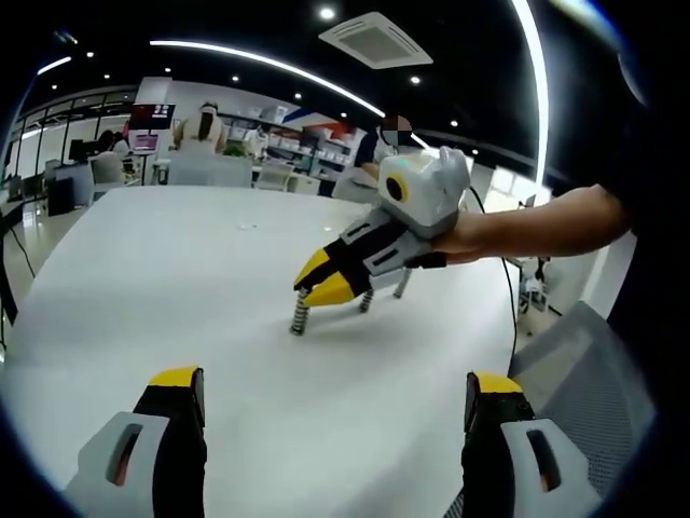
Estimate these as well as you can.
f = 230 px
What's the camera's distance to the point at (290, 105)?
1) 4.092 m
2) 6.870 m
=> 1
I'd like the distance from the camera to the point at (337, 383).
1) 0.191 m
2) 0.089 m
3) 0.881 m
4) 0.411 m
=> 1
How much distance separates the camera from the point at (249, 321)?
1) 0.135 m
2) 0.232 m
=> 2
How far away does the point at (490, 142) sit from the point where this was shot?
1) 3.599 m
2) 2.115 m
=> 1
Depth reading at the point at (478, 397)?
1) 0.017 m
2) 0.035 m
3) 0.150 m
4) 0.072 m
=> 4
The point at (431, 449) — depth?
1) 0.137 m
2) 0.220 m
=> 1
